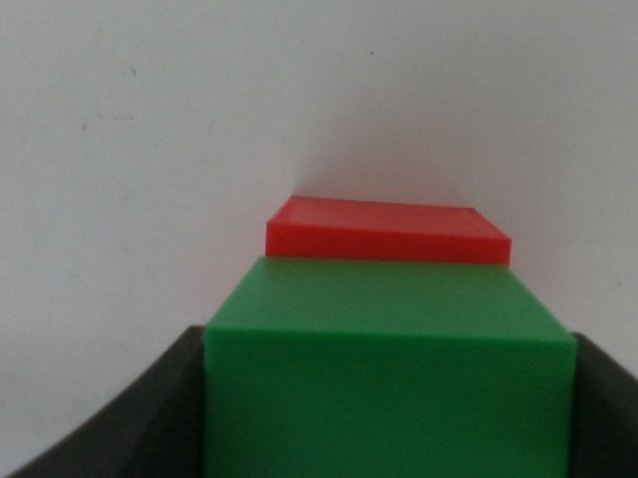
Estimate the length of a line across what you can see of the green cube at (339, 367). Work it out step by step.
Actual span: about 5.2 cm
Edges: (205, 367), (573, 367)
Apparent span = 573 - 205 = 368 px
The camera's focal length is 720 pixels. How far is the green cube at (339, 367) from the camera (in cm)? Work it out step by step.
Depth = focal length * actual span / apparent span = 720 * 5.2 / 368 = 10.2 cm
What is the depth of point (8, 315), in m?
0.20
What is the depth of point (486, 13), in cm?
18.7
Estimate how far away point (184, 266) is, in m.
0.20
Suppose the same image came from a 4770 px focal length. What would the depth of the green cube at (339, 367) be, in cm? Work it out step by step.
Depth = focal length * actual span / apparent span = 4770 * 5.2 / 368 = 67.4 cm
